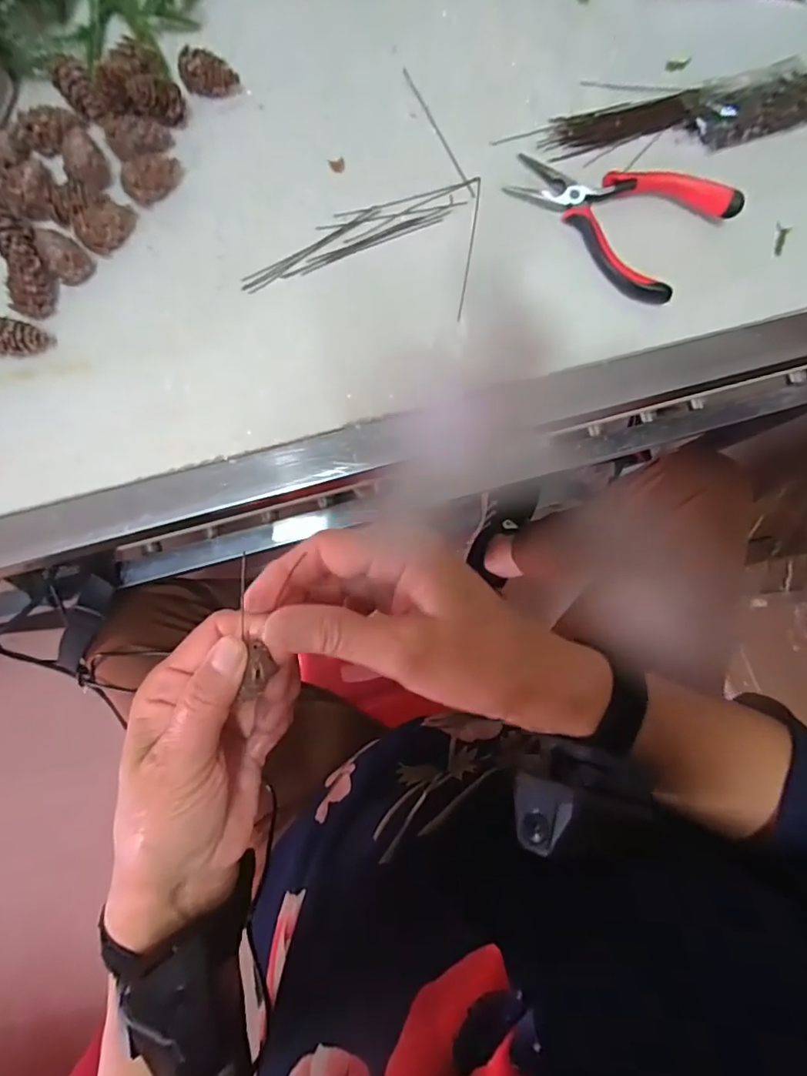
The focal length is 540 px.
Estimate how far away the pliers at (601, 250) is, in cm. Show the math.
Edge pixels: (517, 155), (744, 207)
Real size across the line of sight ≈ 15.0 cm
Size in pixels = √((744 − 517)² + (207 − 155)²) = 233 px
Distance from the camera = focal length × real size ÷ size in pixels = 540 × 15.0 ÷ 233 = 34.8 cm
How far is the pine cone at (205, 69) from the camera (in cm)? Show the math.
Edge pixels: (177, 62), (240, 87)
Real size across the line of sight ≈ 4.3 cm
Size in pixels = √((240 − 177)² + (87 − 62)²) = 68 px
Distance from the camera = focal length × real size ÷ size in pixels = 540 × 4.3 ÷ 68 = 34.1 cm
